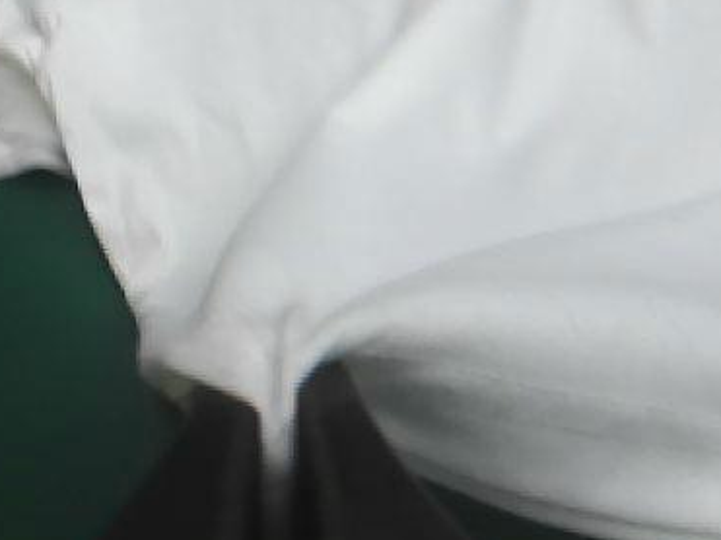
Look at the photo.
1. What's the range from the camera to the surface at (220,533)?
Maybe 8.1 centimetres.
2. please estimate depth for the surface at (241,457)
It's about 9.3 centimetres away.
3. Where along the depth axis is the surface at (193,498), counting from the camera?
Its depth is about 8.6 centimetres.
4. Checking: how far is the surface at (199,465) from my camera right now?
It's roughly 9.1 centimetres from the lens.
